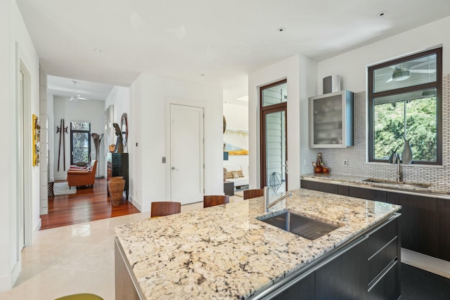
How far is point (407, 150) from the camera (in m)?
2.912
